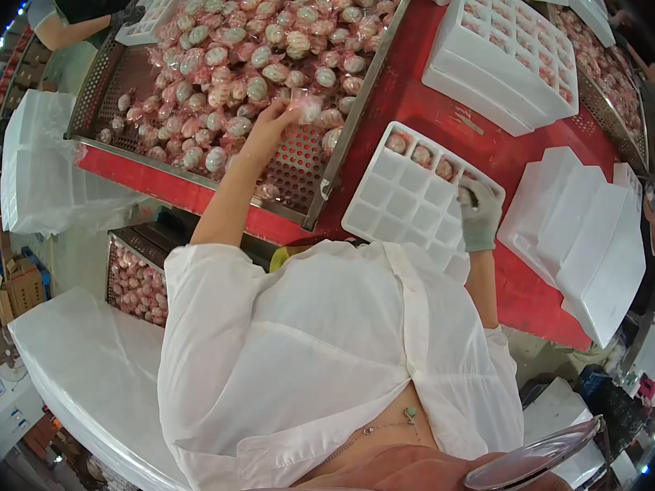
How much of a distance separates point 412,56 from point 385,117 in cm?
21.2

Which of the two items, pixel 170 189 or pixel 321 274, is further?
pixel 170 189

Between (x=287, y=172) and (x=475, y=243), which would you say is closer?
(x=475, y=243)

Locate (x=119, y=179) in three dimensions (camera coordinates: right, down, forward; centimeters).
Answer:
(-70.1, -22.9, 61.7)

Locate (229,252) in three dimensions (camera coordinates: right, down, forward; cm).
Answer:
(-12.8, 0.9, 31.6)

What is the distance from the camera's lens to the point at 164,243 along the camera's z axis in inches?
41.23

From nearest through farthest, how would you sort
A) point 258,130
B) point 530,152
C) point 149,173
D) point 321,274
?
point 321,274, point 258,130, point 530,152, point 149,173

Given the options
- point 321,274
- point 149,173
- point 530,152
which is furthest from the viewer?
point 149,173

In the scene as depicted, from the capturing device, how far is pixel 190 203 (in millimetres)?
603

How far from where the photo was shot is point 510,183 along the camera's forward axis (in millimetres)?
535

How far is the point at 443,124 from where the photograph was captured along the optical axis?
0.531 meters

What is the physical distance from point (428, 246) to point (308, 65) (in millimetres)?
519

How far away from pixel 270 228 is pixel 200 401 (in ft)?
1.670

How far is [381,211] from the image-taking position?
20.03 inches

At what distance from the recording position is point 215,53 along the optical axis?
41.4 cm

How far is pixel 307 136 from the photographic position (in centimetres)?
56.4

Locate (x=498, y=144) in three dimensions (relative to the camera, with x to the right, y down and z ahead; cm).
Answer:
(46.0, -27.3, 52.7)

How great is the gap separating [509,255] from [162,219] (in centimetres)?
163.7

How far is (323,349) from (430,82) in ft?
2.042

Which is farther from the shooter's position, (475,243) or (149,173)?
(149,173)

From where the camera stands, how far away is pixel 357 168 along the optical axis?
56.9cm

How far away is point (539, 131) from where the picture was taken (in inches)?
16.29

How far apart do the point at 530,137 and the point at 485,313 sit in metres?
0.482
